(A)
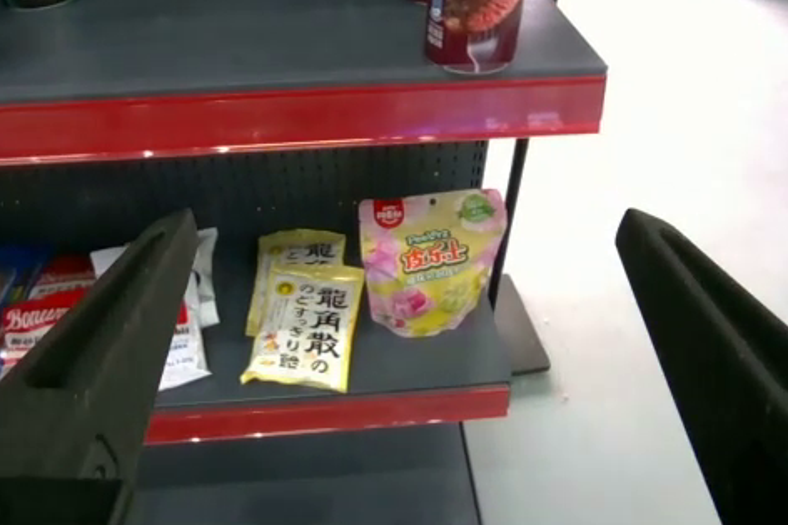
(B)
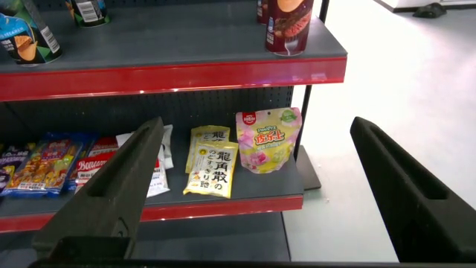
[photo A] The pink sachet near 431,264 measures 0.16 m across.
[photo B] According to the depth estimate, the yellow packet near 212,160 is 0.76 m from the camera.
